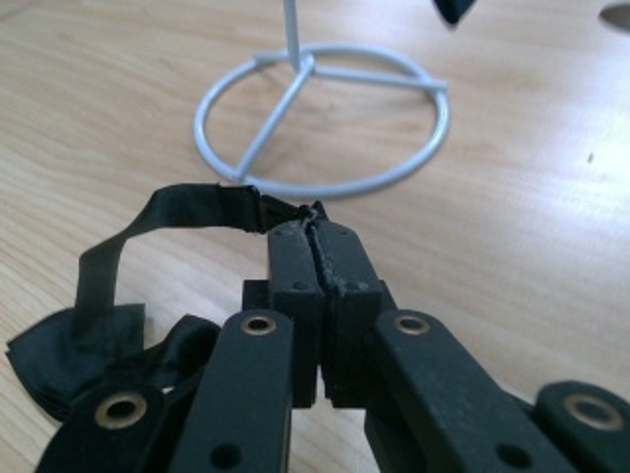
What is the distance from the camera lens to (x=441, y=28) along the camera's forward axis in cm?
29.4

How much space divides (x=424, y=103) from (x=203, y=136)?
12.0cm

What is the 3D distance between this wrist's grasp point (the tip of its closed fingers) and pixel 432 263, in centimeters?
7.5

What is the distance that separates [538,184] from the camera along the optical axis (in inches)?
7.71

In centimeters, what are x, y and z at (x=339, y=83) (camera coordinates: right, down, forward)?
(1.4, -9.0, 25.6)

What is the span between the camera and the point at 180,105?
0.827 ft

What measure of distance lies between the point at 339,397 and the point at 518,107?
8.09 inches

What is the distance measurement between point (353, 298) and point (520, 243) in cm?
12.2

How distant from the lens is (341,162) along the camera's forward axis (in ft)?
0.691

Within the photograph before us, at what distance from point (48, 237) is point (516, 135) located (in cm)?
22.9

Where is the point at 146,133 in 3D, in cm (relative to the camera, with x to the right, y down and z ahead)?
(-9.6, -5.9, 23.5)

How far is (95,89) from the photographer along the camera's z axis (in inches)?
10.67

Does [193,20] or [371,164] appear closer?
[371,164]

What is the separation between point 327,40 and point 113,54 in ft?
0.516

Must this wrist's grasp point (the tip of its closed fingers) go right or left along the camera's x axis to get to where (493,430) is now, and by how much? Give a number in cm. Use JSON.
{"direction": "right", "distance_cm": 2.3}

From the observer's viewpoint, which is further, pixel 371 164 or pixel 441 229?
pixel 371 164

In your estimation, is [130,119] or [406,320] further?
[130,119]

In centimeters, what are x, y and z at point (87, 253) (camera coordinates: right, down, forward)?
(-9.2, 0.7, 16.5)

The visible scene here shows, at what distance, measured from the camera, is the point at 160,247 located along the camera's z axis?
181mm

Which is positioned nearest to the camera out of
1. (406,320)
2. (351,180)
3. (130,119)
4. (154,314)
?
(406,320)

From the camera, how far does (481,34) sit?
28.5 cm

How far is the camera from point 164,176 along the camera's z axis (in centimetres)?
21.1

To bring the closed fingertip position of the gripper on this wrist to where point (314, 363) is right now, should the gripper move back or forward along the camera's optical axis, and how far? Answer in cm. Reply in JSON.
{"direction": "back", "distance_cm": 3.0}

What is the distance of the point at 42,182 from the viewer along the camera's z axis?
21.2cm

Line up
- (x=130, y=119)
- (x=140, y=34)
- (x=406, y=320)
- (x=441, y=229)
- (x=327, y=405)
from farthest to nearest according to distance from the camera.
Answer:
(x=140, y=34)
(x=130, y=119)
(x=441, y=229)
(x=327, y=405)
(x=406, y=320)

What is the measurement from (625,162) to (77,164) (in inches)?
10.48

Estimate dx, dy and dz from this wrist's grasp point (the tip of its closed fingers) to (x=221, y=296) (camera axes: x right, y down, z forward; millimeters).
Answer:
(-35, 17, 52)
